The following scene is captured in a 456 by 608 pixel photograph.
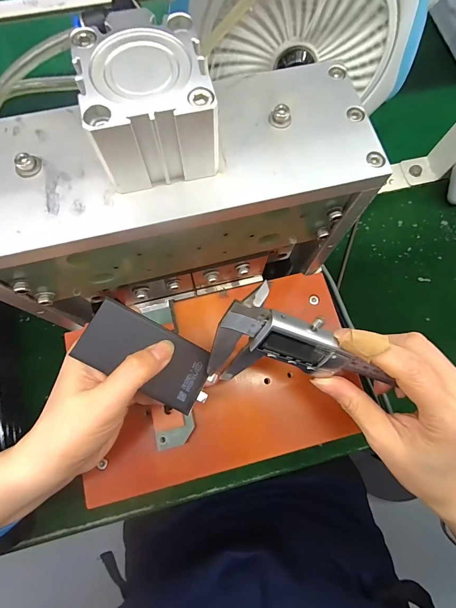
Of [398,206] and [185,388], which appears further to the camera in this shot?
[398,206]

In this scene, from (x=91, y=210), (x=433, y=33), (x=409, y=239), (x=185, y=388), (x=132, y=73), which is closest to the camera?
(x=132, y=73)

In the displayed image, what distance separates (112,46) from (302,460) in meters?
0.379

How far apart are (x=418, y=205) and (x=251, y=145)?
0.368m

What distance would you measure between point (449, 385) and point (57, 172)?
238 millimetres

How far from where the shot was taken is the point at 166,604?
224 millimetres

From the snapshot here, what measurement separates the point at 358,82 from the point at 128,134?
320 mm

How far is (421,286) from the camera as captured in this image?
410mm

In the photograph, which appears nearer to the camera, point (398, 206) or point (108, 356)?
point (108, 356)

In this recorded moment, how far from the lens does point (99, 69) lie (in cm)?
12.9

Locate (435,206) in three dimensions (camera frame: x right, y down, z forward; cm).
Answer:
(28.0, -13.1, 43.8)

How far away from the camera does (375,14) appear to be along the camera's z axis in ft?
0.933

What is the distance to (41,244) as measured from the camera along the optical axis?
15.3cm

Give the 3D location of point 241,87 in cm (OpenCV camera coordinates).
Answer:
(0.7, -11.7, 17.4)

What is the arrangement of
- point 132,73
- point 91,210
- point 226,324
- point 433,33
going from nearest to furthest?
point 132,73 → point 91,210 → point 226,324 → point 433,33

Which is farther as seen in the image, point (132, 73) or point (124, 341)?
point (124, 341)

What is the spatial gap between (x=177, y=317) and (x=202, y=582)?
195 millimetres

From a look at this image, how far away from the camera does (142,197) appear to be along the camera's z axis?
15.9 cm

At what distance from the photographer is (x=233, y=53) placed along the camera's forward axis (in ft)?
0.990

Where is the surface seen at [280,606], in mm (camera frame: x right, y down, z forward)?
(35, 201, 219)

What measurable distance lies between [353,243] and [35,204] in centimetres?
37.0

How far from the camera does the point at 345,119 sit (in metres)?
0.175

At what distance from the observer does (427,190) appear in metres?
0.442
